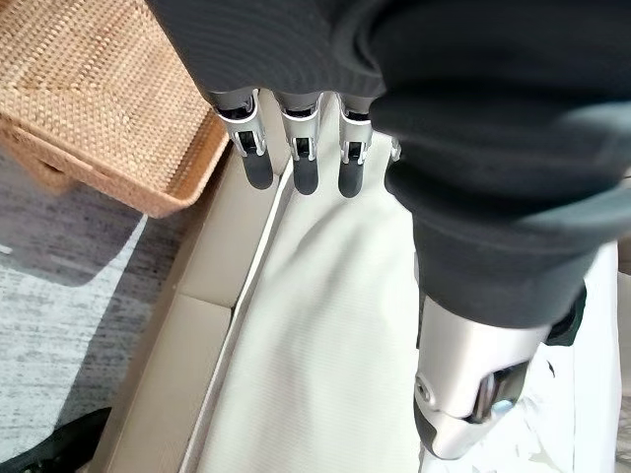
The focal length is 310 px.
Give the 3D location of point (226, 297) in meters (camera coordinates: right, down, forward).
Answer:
(-0.138, 0.062, 0.413)

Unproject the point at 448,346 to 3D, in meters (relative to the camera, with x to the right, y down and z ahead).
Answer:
(0.027, 0.021, 0.070)

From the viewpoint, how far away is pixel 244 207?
1.449 ft

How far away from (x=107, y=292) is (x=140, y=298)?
0.05 m

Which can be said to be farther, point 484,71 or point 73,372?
point 73,372

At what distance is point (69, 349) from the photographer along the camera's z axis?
18.68 inches

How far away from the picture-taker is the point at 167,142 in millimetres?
467

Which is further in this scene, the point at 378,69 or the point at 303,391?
the point at 303,391

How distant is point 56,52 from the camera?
390mm

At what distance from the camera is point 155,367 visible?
370mm

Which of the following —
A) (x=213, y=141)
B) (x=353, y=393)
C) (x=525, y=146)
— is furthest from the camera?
(x=213, y=141)

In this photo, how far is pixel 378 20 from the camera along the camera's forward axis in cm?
5.2

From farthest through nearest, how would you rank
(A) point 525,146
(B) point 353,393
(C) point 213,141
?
(C) point 213,141 > (B) point 353,393 > (A) point 525,146

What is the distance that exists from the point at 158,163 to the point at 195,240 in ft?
0.47

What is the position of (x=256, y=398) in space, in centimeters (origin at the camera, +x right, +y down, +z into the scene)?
(-8.2, 16.9, 35.2)

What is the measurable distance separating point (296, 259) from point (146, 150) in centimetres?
27.9

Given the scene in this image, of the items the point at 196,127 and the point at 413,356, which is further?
the point at 196,127

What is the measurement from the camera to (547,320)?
0.199ft

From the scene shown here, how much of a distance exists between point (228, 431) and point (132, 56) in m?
0.53

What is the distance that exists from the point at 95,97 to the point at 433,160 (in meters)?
0.53

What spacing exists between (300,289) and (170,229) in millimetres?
340

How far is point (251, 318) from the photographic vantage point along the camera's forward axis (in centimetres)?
39.1

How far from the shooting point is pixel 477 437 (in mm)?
81
